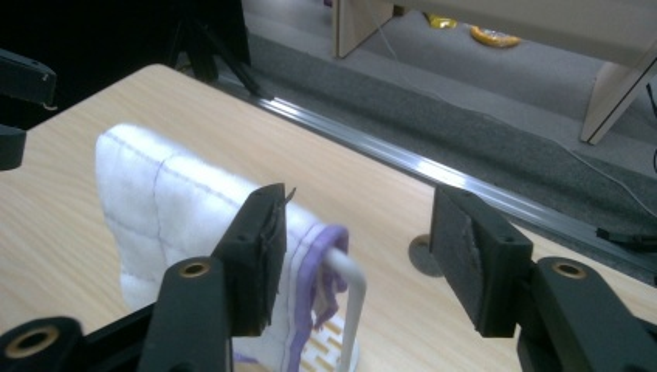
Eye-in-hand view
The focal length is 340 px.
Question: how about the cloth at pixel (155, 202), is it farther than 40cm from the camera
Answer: No.

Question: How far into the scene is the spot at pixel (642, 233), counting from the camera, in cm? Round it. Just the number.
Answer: 107

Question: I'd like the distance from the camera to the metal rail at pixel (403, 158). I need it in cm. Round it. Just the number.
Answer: 128

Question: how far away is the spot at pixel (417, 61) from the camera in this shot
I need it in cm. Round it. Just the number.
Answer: 170

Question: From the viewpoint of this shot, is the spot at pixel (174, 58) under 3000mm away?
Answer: Yes.

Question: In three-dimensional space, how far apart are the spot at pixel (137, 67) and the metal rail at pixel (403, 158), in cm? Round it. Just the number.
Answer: 107

